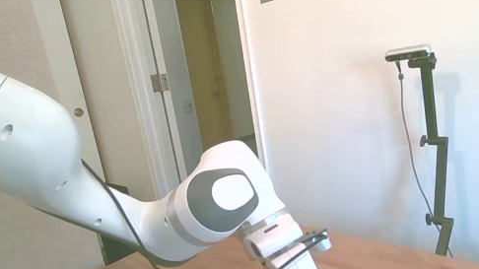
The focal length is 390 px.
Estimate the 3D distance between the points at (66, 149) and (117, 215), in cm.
14.2
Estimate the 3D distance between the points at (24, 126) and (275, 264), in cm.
31.4
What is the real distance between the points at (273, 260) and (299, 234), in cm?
4.8
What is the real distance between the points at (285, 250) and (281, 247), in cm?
0.8
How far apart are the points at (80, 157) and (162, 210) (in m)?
0.12
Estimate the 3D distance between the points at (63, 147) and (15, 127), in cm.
4.7
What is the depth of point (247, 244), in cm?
55.6
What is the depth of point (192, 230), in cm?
48.4
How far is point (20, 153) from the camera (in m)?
0.36
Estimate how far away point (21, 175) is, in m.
0.37
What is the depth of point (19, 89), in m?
0.37
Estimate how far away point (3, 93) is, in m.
0.36
